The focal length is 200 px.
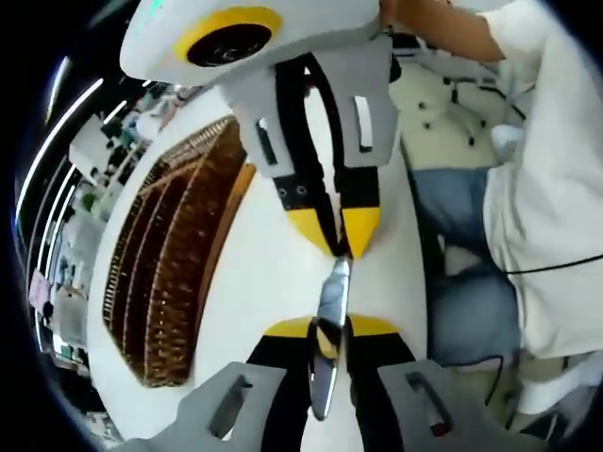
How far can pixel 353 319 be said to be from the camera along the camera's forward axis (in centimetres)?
9.5

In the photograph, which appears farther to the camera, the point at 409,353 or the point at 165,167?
the point at 165,167

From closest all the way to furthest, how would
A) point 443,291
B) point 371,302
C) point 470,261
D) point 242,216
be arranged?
point 371,302 < point 242,216 < point 443,291 < point 470,261

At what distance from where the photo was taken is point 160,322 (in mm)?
132

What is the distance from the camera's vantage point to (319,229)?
11.7 centimetres

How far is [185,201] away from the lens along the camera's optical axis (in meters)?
0.176

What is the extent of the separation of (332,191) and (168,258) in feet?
0.533

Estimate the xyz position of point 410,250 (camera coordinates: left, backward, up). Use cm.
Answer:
(-7.3, -12.1, -1.6)

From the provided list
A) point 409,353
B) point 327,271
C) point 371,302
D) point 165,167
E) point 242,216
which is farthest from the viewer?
point 165,167

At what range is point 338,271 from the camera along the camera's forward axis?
0.133 metres

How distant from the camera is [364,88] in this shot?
0.066 meters

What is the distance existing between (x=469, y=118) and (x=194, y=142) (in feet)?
5.684

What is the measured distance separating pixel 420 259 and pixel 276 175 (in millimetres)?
105

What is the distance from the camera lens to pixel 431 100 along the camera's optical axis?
1.172 m

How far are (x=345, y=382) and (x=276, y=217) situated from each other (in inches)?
5.77

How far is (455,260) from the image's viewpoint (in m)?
0.338

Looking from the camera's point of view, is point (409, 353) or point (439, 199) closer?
point (409, 353)

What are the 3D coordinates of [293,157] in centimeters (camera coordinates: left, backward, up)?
(0.5, -9.8, 3.5)

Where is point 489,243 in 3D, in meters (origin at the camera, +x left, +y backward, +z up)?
(-0.344, -0.245, -0.030)

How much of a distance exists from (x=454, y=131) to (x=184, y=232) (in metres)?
1.545

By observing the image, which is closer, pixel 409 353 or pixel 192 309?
pixel 409 353

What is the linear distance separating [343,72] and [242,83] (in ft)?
0.159

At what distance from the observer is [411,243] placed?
0.401 ft
